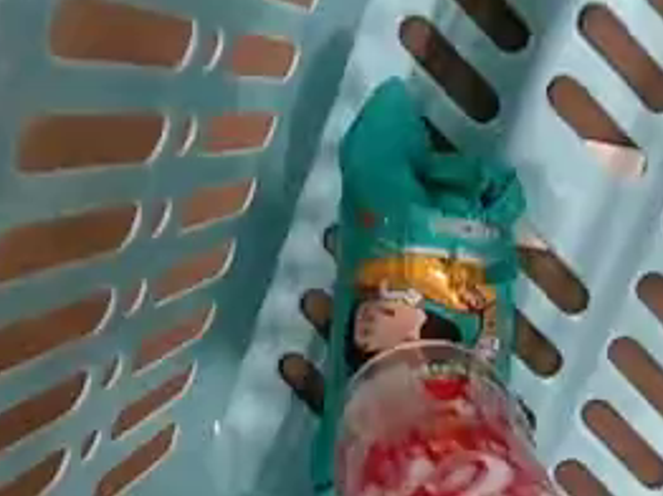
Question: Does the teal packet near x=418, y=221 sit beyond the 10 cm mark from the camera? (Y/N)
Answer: Y

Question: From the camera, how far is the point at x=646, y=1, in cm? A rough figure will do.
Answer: 28

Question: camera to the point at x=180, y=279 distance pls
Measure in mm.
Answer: 255

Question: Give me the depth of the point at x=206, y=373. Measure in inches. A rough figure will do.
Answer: 12

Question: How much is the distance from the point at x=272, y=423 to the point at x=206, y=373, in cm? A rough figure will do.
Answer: 3

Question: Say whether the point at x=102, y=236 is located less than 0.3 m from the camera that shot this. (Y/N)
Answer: Y

